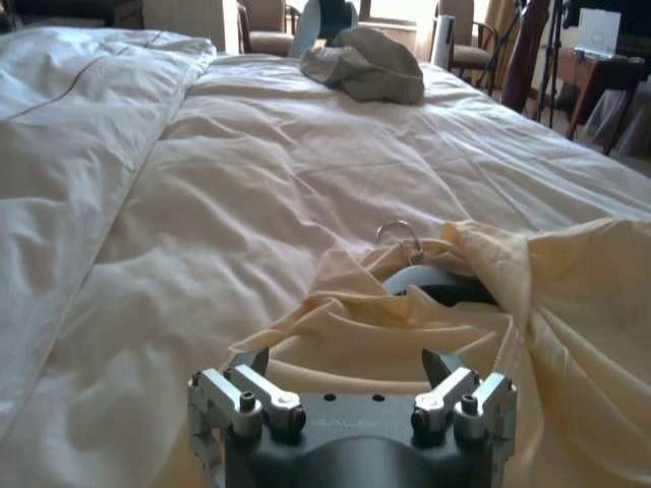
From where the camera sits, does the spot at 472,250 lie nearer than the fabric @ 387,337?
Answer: No.
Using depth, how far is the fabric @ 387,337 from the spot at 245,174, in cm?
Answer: 35.2 cm.
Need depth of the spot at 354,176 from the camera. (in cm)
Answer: 61.8 cm.
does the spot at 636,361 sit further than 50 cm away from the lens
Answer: No.
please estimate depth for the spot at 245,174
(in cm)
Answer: 56.6 cm.
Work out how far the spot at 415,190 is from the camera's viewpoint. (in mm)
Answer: 595 mm.
